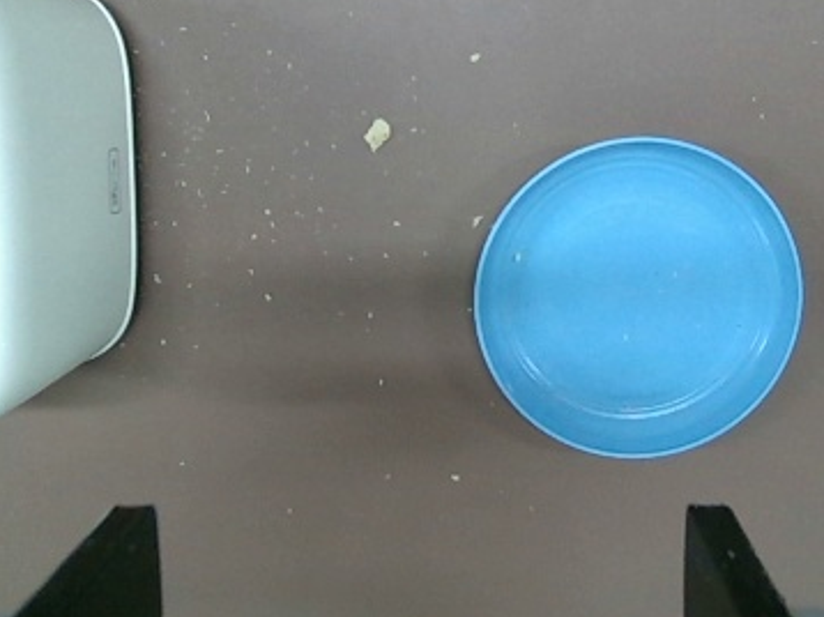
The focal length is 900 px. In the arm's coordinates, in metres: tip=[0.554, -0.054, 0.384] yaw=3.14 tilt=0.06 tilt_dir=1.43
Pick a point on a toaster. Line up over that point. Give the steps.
Toaster: pixel (17, 203)
Going straight down, the gripper lands at: (470, 195)
Error right in the picture ≈ -0.203 m
Error up in the picture ≈ 0.023 m
Picture right, in the arm's axes = (cos(yaw), sin(yaw)) = (cos(3.14), sin(3.14)) = (-1.000, 0.002)
Picture up, in the arm's axes = (-sin(yaw), cos(yaw)) = (-0.002, -1.000)
Move = error right × picture right + error up × picture up = -0.203 × (-1.000, 0.002) + 0.023 × (-0.002, -1.000) = (0.203, -0.023) m
Target = tip + move = (0.554, -0.054) + (0.203, -0.023) = (0.757, -0.077) m
Distance to move = √(0.203² + (-0.023)²) = 0.204 m
Lined up before the move (within 0.02 m)? 0.204 ≥ 0.02, so no
